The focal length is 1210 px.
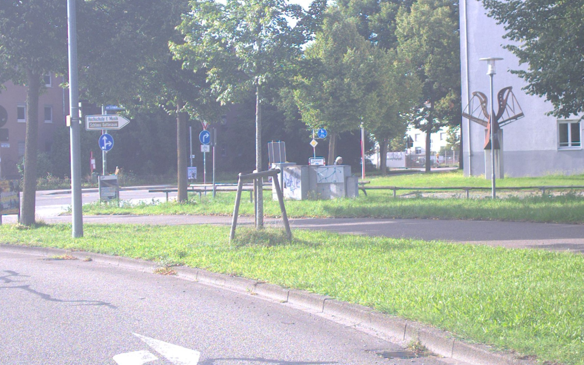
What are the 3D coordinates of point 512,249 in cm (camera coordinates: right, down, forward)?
(315, 94, 1725)

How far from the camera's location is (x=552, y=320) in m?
9.84

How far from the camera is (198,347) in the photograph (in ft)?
32.6

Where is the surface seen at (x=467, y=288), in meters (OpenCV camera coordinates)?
(1.75, 1.05, 12.07)

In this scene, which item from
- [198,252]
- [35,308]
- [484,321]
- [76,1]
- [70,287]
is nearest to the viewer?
[484,321]

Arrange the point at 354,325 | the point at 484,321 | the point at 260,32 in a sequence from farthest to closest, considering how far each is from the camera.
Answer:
the point at 260,32, the point at 354,325, the point at 484,321

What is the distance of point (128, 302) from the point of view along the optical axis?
13.2 m

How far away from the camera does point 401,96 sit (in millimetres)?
77257

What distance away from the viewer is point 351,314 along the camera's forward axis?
11658 mm

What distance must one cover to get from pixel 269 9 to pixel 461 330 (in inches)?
380

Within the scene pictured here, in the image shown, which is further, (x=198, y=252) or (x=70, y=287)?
(x=198, y=252)

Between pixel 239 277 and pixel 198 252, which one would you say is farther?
pixel 198 252

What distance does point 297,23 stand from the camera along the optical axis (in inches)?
740

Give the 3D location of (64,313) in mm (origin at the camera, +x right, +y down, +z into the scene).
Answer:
(-2290, 1312, 12135)

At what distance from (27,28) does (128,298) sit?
11.7m

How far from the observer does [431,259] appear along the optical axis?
16.5m

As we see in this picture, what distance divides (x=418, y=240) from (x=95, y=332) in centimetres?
963

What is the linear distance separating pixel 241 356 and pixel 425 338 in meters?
1.58

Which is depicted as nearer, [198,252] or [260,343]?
[260,343]

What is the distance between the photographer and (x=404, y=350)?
32.3 ft

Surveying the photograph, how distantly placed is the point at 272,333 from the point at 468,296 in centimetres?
197

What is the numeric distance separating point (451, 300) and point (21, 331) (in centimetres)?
393

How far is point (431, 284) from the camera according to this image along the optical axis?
1316 centimetres
